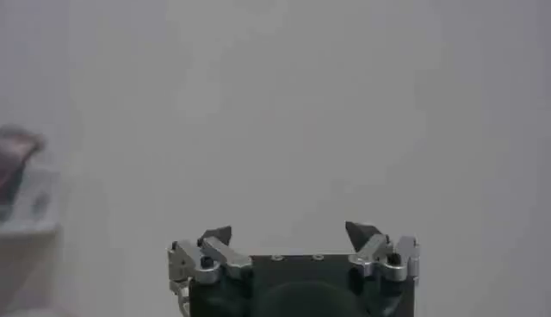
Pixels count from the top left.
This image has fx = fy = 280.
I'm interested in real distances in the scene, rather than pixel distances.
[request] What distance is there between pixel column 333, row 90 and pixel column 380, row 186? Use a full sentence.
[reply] In the real scene, pixel column 333, row 90 and pixel column 380, row 186 are separated by 204 mm, point to point.
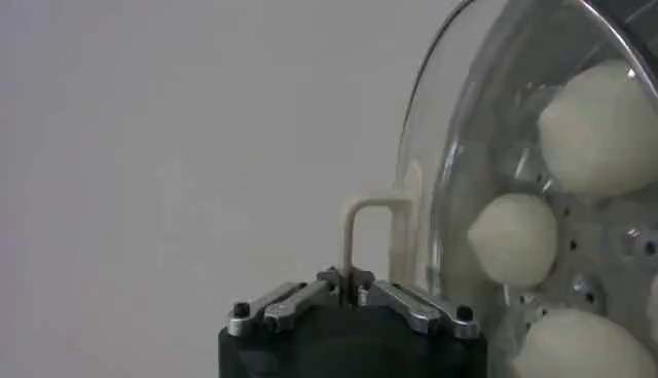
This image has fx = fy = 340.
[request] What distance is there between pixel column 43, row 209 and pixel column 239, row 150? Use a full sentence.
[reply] In the real scene, pixel column 43, row 209 and pixel column 239, row 150 are separated by 320 mm, point to point.
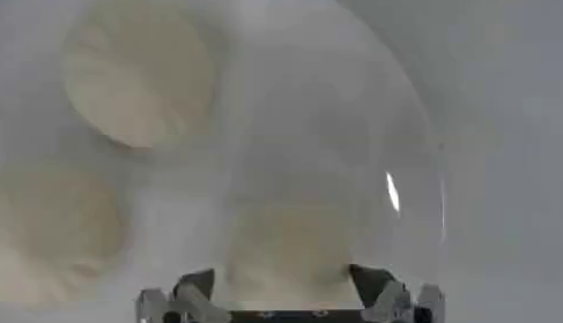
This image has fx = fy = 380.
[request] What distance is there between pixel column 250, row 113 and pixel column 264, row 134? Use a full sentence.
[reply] In the real scene, pixel column 250, row 113 and pixel column 264, row 134 are separated by 15 mm, point to point.
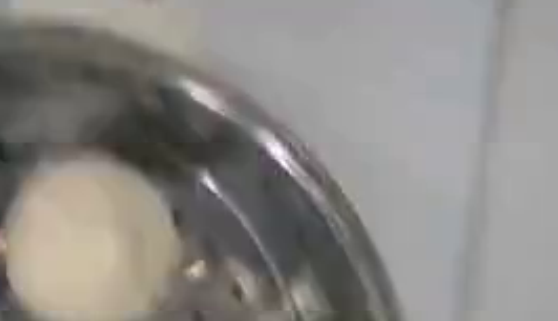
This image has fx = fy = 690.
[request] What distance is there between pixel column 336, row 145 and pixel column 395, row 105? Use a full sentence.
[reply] In the real scene, pixel column 336, row 145 and pixel column 395, row 105 are separated by 68 mm, point to point.
